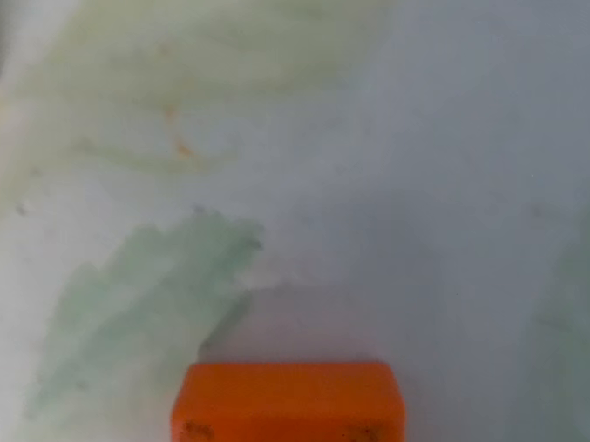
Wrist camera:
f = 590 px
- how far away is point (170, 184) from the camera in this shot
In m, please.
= 0.078
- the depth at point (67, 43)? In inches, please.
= 2.9
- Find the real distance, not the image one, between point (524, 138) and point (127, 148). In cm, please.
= 5.0
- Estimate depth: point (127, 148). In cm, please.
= 7.7
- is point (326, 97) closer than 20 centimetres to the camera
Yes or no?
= Yes.
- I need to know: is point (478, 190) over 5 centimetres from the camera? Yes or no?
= Yes.
